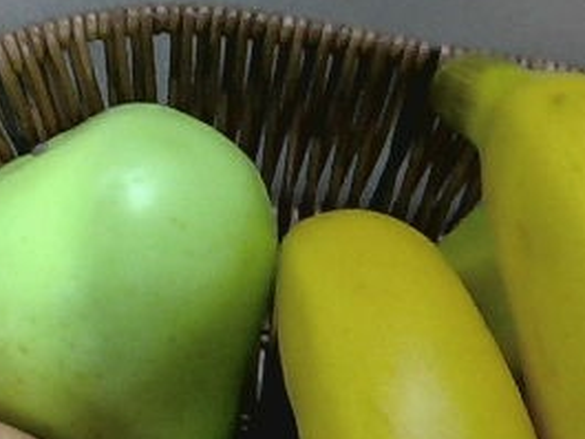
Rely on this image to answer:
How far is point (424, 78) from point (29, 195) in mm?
98

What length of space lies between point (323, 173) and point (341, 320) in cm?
10.9

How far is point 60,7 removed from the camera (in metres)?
0.27

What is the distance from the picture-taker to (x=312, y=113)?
0.802 ft

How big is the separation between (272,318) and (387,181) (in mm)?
73

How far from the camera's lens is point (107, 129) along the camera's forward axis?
0.640 feet

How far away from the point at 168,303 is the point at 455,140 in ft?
0.31

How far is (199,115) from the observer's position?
24.4cm

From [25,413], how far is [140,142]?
0.184 ft

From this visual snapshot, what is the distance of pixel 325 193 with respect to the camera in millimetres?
260

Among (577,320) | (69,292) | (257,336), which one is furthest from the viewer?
(257,336)

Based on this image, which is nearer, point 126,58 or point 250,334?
point 250,334

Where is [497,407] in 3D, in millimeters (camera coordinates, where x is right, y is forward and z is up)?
(27, 141, -25)

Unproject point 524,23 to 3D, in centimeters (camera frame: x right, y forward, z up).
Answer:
(6.4, 29.5, 5.5)

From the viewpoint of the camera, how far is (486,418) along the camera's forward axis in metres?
0.14

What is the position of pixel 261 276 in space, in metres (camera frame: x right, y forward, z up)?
(-0.006, 0.196, -0.011)

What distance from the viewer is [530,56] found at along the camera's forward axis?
0.29 meters

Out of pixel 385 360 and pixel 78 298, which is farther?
pixel 78 298

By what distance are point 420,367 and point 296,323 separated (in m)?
0.02

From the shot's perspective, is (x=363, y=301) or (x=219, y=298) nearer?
(x=363, y=301)

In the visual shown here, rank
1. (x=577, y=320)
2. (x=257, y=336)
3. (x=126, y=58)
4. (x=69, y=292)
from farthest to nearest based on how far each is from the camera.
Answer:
(x=126, y=58) → (x=257, y=336) → (x=69, y=292) → (x=577, y=320)

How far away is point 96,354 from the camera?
18.2 cm

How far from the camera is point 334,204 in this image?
0.856 ft
